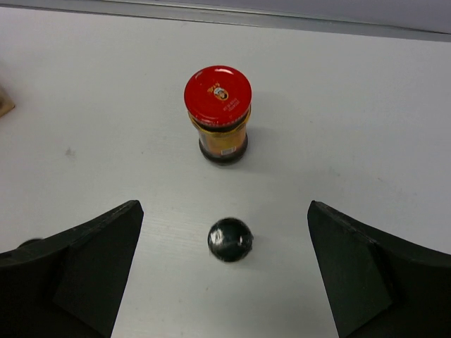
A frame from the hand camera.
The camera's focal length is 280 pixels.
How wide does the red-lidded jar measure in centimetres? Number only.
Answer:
6.2
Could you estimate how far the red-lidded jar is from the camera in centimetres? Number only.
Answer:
25.8
